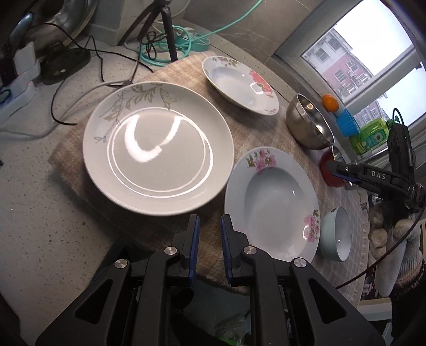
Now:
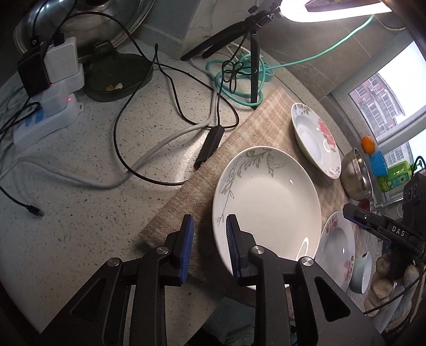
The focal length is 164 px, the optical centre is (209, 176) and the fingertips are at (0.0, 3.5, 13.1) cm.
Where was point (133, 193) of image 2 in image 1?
[56, 138]
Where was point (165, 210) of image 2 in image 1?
[64, 137]
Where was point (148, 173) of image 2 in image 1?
[68, 121]
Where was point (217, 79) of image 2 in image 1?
[140, 52]
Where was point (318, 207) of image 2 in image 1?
[229, 136]
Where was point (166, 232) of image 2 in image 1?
[62, 153]
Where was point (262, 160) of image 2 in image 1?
[155, 95]
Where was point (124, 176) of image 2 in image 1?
[52, 127]
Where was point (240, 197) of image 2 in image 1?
[128, 125]
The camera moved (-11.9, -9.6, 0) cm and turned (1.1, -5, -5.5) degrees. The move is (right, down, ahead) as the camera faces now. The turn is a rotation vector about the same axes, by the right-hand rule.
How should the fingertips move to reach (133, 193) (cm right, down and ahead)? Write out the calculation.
Same point in image 1: (56, 138)
Lens distortion: too large to triangulate
Depth ≈ 17.7 cm
Right of the camera ≈ -9.0 cm
Down from the camera ≈ 2.0 cm
Offset = (right, down, depth) - fingertips = (-9.0, 2.0, 17.7) - (0.0, 3.5, 13.1) = (-9.0, -1.5, 4.6) cm
Between the fingers? no
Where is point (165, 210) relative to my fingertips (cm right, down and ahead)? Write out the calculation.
Same point in image 1: (64, 137)
Lens distortion: too large to triangulate
Depth ≈ 15.6 cm
Right of the camera ≈ -4.4 cm
Down from the camera ≈ 3.4 cm
Offset = (right, down, depth) - fingertips = (-4.4, 3.4, 15.6) - (0.0, 3.5, 13.1) = (-4.4, -0.1, 2.5) cm
Between the fingers? no
